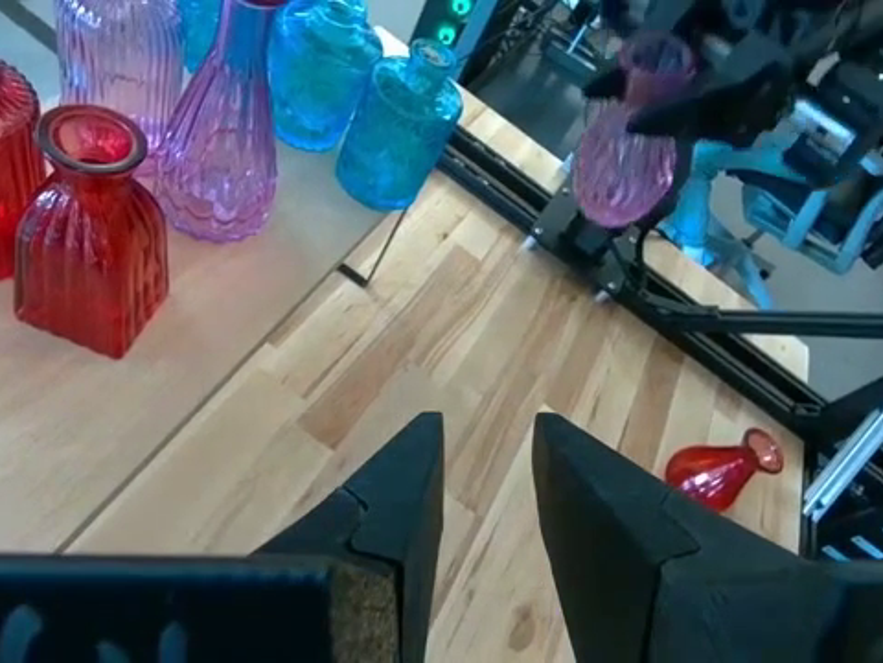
If I want a cropped picture showing the small red vase at (709, 470) without the blue vase at (411, 107), should I cut from the right or left side?
Left
Would the ribbed pink vase at (624, 162) appear on the right or left if this photo were shown unmirrored?
Right
Using pixel coordinates with the origin at the top-left corner, does the small red vase at (709, 470) have a larger x value than the blue vase at (411, 107)?
Yes
Imagine walking toward the camera from a point far beyond both objects along its line of sight. Which would you reach second, the small red vase at (709, 470) or the blue vase at (411, 107)?
The blue vase
